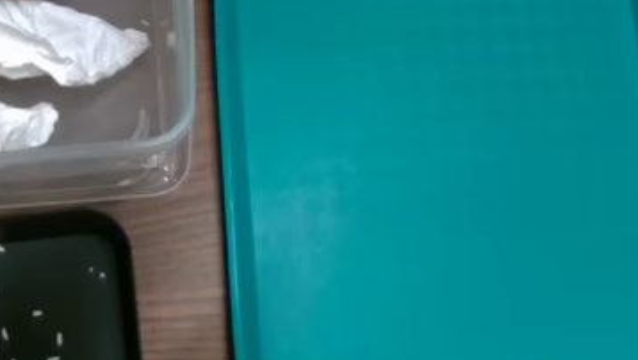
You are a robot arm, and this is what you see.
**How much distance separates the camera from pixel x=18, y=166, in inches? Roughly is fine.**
Its depth is about 10 inches.

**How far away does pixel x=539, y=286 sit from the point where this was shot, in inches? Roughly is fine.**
Around 15 inches.

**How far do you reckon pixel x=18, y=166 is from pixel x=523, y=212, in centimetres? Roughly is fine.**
I'd say 30 centimetres.

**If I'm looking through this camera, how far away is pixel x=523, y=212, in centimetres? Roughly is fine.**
39 centimetres.

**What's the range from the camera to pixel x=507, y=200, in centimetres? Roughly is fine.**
It's 38 centimetres away.

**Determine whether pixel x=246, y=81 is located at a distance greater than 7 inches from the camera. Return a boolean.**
True

